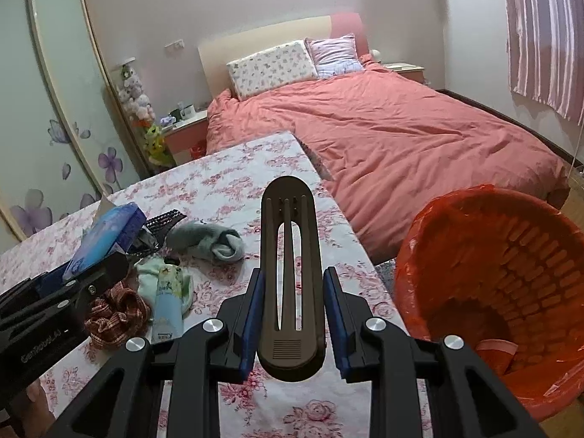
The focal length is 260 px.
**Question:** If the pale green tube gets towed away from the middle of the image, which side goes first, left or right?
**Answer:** left

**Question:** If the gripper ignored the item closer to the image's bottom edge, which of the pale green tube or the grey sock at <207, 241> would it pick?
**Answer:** the grey sock

